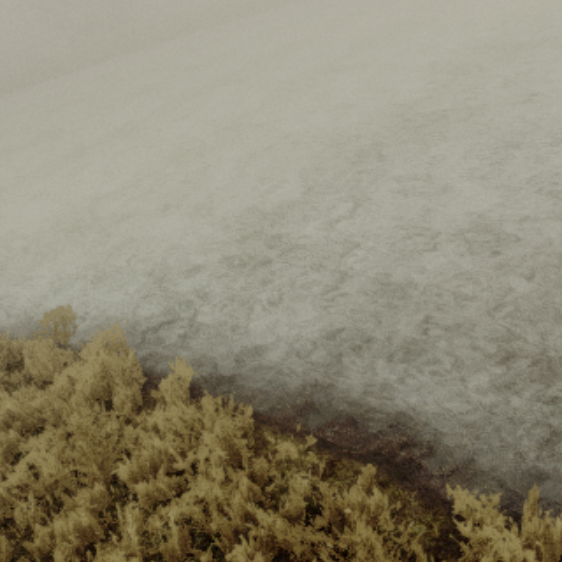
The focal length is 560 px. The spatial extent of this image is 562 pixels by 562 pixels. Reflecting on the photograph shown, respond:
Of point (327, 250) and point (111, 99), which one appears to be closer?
point (327, 250)

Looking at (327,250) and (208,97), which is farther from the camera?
(208,97)

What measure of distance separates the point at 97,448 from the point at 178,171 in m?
9.03

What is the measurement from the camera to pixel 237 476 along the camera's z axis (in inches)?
180

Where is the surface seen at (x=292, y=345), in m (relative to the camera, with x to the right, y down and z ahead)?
(0.10, 0.64, 6.31)

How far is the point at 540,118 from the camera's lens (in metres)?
9.81

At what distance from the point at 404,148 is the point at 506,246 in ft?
13.2

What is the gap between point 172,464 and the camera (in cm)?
507

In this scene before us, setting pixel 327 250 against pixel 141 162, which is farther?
pixel 141 162

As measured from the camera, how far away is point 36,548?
4682mm

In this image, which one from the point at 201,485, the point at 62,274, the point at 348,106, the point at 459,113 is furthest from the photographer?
the point at 348,106

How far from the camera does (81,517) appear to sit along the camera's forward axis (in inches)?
180

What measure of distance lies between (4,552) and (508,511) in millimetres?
3563

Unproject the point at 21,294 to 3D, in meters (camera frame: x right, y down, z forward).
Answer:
(-4.31, 0.18, 9.19)

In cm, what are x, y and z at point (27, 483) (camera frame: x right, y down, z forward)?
(-225, 174, 516)

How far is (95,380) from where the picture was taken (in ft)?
19.4

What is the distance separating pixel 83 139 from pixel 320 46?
10.9 metres

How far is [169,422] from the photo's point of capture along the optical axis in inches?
202

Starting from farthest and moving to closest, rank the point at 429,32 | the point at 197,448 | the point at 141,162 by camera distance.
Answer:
the point at 429,32 → the point at 141,162 → the point at 197,448
